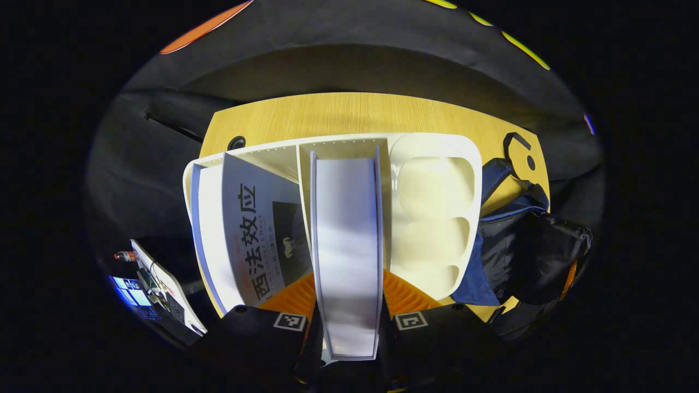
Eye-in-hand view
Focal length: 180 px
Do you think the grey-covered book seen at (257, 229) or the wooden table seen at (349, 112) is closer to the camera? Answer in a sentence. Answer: Looking at the grey-covered book seen at (257, 229) and the wooden table seen at (349, 112), the camera sits closer to the grey-covered book.
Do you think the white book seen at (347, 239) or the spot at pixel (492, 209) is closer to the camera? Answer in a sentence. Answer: Looking at the white book seen at (347, 239) and the spot at pixel (492, 209), the camera sits closer to the white book seen at (347, 239).
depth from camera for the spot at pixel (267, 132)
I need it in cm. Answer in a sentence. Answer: Measured from the camera, the spot at pixel (267, 132) is 32.6 cm away.
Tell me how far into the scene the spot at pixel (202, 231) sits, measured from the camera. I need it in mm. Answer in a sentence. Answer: The spot at pixel (202, 231) has a depth from the camera of 81 mm.
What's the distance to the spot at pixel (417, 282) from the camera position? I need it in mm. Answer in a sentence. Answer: The estimated depth of the spot at pixel (417, 282) from the camera is 164 mm.
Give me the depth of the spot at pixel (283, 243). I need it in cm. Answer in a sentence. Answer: From the viewpoint of this photo, the spot at pixel (283, 243) is 15.5 cm away.
